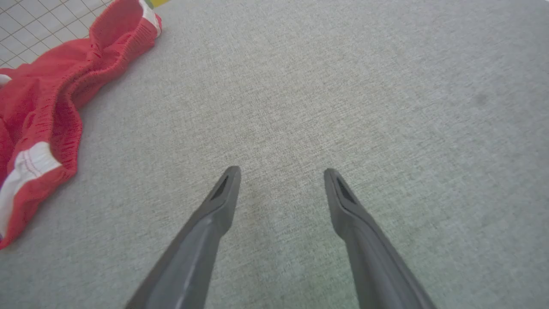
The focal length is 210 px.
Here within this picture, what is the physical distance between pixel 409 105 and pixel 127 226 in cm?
18.5

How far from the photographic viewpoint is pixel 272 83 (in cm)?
15.4

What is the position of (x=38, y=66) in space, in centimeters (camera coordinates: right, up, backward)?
(-21.7, 8.0, -18.3)

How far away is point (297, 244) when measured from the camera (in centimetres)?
10.4

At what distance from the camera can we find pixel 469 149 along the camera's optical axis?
108mm

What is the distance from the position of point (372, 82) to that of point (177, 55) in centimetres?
16.9

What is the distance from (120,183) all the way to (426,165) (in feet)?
0.606

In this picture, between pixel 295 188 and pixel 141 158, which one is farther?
pixel 141 158

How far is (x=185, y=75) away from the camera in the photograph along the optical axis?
0.176 meters

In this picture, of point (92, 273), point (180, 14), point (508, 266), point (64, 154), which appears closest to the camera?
point (508, 266)

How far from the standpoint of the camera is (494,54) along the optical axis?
0.130 metres

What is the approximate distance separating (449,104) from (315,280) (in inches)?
4.85

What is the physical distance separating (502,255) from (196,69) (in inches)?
8.65

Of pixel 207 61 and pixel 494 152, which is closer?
pixel 494 152

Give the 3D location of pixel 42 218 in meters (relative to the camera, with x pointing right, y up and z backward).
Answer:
(-0.166, -0.046, -0.143)

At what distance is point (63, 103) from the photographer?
0.538 ft

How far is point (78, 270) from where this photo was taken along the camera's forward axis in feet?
0.400

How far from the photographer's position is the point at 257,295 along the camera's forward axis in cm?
9.8

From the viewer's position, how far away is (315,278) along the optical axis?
3.78 inches

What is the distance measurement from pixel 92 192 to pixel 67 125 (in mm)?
72

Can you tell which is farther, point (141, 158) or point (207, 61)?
point (207, 61)

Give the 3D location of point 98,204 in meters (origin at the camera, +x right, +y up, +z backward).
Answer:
(-0.116, -0.034, -0.137)

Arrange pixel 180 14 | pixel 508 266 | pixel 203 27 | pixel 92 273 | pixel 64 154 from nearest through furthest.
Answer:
1. pixel 508 266
2. pixel 92 273
3. pixel 64 154
4. pixel 203 27
5. pixel 180 14
